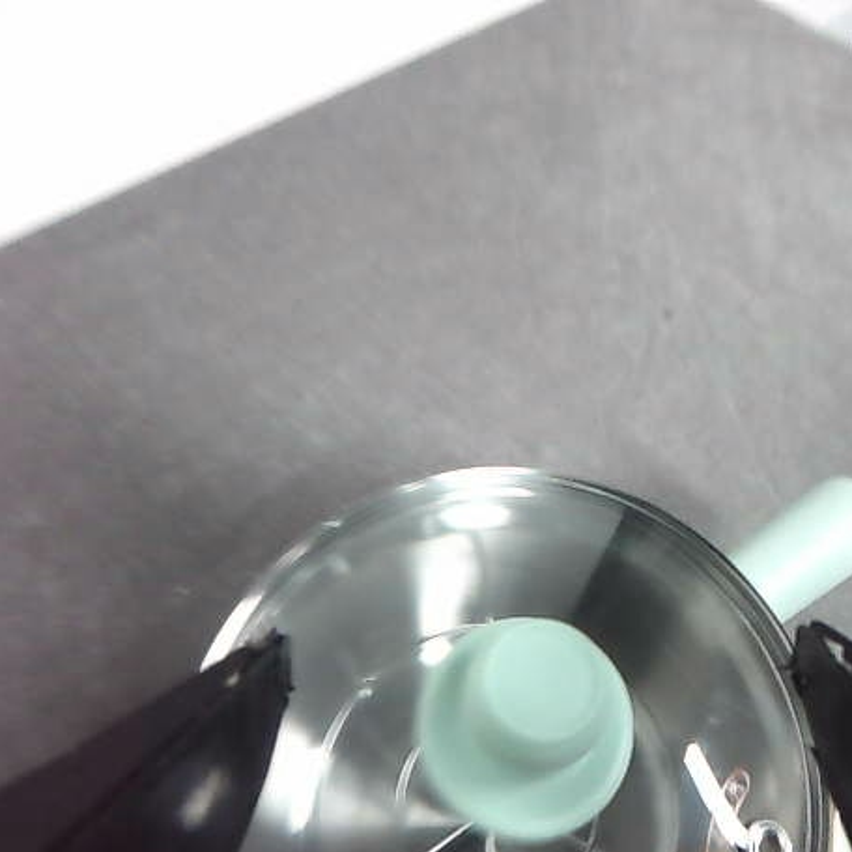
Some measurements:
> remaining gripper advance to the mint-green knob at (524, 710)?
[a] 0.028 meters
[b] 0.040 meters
b
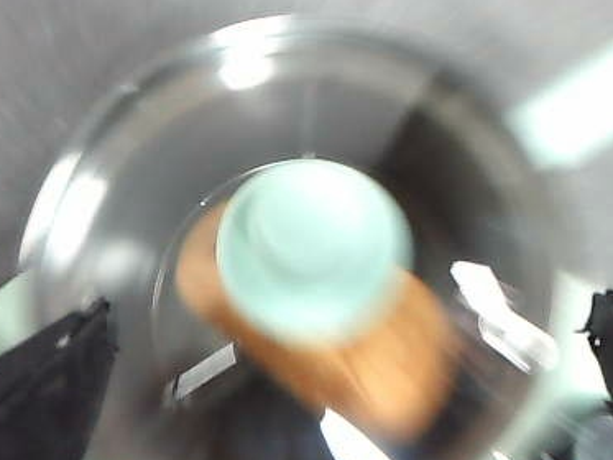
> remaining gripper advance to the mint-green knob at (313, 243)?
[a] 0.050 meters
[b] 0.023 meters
a
